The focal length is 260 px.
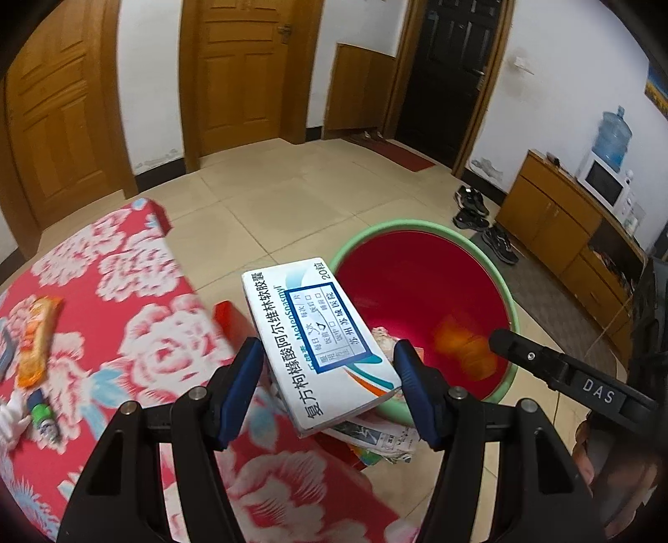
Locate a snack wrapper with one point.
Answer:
[38, 338]

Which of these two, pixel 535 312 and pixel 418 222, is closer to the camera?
pixel 418 222

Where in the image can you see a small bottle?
(42, 416)

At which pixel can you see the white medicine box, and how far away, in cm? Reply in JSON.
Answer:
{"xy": [317, 347], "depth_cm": 11.1}

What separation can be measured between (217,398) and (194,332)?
12.0 cm

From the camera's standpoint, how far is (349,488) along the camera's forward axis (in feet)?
0.379

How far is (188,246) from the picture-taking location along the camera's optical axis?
3.231 feet

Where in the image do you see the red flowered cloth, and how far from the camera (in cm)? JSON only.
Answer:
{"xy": [125, 318], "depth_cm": 16.8}

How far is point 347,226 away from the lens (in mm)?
1205

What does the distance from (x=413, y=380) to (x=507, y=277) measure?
1.362 meters

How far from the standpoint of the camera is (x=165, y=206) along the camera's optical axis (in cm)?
115.6

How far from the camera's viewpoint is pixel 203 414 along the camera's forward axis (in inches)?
2.63

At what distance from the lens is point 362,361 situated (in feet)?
0.359

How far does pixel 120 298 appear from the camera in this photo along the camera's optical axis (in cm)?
17.9

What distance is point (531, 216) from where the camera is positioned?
3.793 feet

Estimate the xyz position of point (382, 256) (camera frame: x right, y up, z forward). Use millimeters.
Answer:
(69, 27, 340)

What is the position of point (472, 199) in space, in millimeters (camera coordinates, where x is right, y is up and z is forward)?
(941, 512, 1466)

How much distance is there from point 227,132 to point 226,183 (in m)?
0.605

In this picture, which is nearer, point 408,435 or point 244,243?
point 408,435

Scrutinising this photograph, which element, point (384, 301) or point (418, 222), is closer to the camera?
point (418, 222)

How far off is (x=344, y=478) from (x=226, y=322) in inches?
8.03
